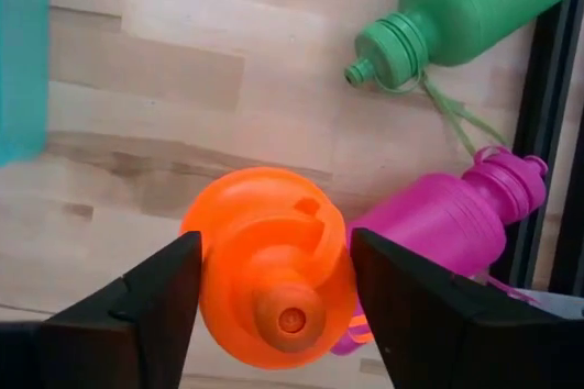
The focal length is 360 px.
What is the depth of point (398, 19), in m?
0.235
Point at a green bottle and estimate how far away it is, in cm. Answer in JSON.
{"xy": [445, 26], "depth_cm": 22.6}
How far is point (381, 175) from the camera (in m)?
0.288
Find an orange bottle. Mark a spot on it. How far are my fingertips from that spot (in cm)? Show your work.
Where the fingertips would meet: at (284, 252), depth ≈ 10.9 cm
Orange bottle: at (277, 288), depth ≈ 9.0 cm
Forward = object depth - fingertip depth = 9.0 - 10.9 = -1.9 cm
Right of the fingertips ≈ -0.3 cm
Down from the fingertips ≈ 0.6 cm
Total distance = √(forward² + right² + down²) = √((-1.9)² + (-0.3)² + 0.6²) = 2.0 cm
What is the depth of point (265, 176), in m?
0.123
